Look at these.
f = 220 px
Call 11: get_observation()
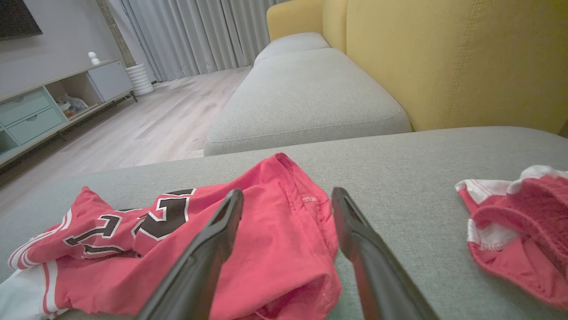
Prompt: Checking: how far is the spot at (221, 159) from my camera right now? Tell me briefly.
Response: 41.5 centimeters or so.

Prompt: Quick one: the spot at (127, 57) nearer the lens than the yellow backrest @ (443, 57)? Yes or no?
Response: No.

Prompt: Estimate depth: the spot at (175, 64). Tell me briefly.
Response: 330.4 centimeters.

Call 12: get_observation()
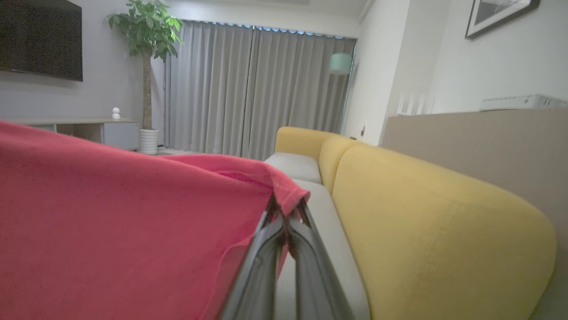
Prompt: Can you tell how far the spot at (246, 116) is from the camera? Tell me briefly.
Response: About 352.7 centimeters.

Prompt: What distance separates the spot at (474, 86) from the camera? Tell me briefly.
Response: Its depth is about 109.5 centimeters.

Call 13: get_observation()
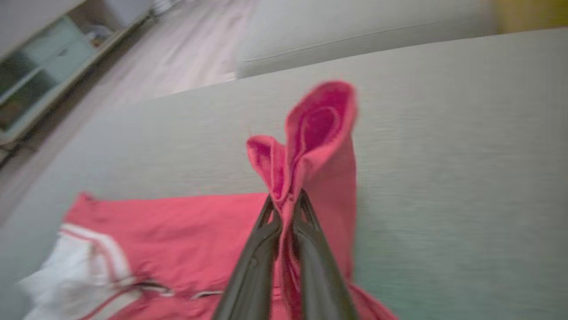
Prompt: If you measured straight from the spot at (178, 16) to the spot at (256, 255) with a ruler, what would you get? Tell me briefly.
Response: Around 299.7 centimeters.

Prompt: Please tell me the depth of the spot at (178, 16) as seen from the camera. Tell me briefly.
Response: 225.3 centimeters or so.

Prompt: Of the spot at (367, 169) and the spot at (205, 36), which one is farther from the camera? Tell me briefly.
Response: The spot at (205, 36), it's more distant.

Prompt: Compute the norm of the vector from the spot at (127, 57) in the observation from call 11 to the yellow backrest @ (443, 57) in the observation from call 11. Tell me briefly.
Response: About 346.9 centimeters apart.

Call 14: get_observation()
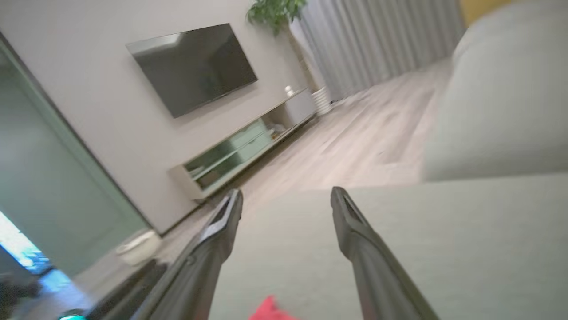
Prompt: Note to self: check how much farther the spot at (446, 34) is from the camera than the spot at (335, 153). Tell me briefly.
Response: That's about 85.2 centimeters.

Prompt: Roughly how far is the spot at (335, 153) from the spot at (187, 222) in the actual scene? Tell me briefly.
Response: Looks like 149.0 centimeters.

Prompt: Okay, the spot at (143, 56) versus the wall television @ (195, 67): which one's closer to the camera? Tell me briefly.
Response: The spot at (143, 56) is closer to the camera.

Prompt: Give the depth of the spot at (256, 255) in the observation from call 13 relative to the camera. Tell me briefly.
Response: About 7.0 centimeters.

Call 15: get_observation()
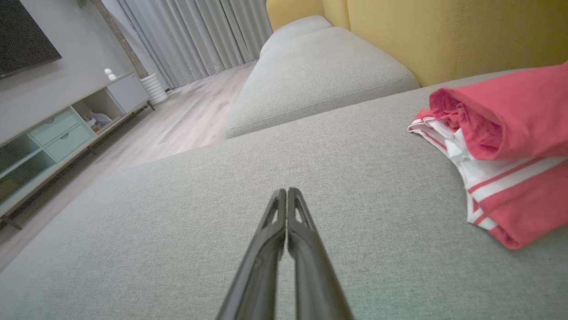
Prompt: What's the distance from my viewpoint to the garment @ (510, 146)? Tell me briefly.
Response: That's 13.6 centimeters.

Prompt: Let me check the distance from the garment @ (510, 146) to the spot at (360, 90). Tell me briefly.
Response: Just about 45.7 centimeters.

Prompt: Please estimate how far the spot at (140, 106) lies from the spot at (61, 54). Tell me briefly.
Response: ~82.5 centimeters

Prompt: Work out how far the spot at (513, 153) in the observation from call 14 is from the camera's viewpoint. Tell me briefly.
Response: 33.8 centimeters or so.

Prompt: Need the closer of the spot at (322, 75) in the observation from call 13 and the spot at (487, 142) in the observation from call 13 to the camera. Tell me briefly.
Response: the spot at (487, 142) in the observation from call 13

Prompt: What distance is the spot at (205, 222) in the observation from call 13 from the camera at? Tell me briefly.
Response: Roughly 20.0 centimeters from the viewpoint.

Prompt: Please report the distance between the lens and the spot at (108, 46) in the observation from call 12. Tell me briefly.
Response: Roughly 241.1 centimeters from the viewpoint.

